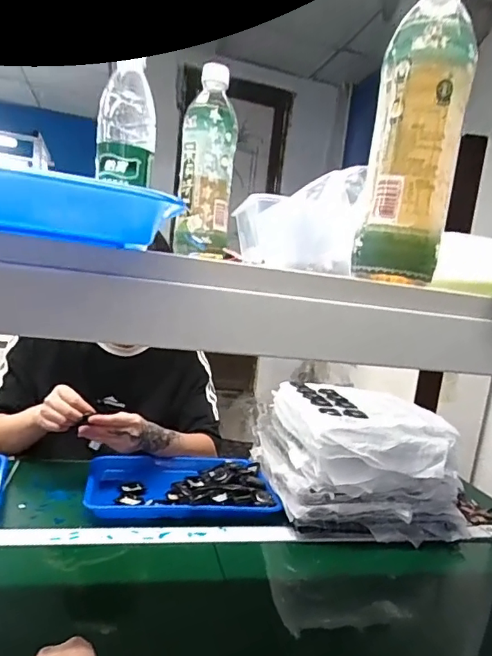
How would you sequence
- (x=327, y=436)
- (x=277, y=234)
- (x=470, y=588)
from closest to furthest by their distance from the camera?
(x=277, y=234)
(x=327, y=436)
(x=470, y=588)

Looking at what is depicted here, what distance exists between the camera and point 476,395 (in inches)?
52.51

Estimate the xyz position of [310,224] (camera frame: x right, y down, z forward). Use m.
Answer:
(0.073, -0.114, 0.589)

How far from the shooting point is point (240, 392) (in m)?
2.87

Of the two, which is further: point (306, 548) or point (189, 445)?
point (189, 445)

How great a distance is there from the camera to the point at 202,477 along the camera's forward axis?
0.92 m

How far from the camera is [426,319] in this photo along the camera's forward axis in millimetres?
369

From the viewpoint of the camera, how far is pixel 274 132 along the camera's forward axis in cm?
275.9

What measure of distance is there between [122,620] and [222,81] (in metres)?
0.84

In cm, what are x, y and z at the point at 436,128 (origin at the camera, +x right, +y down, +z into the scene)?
(13.2, -13.6, 37.0)

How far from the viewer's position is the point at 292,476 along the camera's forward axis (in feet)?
2.68

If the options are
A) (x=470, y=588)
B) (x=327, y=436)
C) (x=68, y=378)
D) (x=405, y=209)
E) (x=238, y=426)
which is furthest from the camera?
(x=238, y=426)

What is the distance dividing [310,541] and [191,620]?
0.29m

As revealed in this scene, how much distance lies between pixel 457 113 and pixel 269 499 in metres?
0.64

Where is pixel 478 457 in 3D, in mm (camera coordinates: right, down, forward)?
(659, 368, 1406)

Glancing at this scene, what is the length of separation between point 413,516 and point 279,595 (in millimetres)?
276

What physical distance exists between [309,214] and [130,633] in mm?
754

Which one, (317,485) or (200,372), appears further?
(200,372)

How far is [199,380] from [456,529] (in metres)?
0.61

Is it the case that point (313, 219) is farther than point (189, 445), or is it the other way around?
point (189, 445)

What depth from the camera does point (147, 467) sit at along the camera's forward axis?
99.9cm

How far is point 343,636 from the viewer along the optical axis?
5.026ft

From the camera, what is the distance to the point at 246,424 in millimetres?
2842
